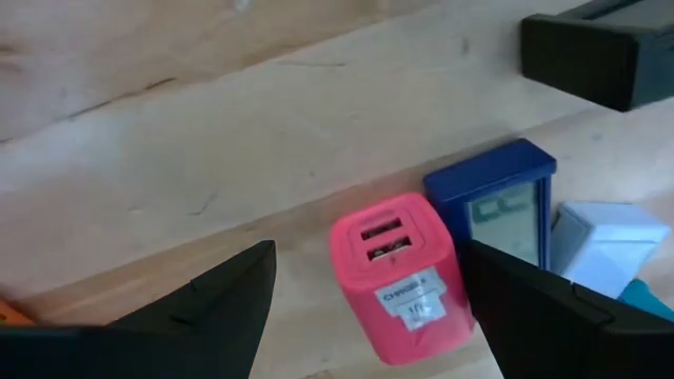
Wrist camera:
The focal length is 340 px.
Can u tell how long the pink block at (x=400, y=279) is
5 cm
Is the width of the pink block at (x=400, y=279) above 1 cm?
Yes
For the white block at (x=605, y=242) and the black block at (x=600, y=53), which is farther from the camera?
The white block
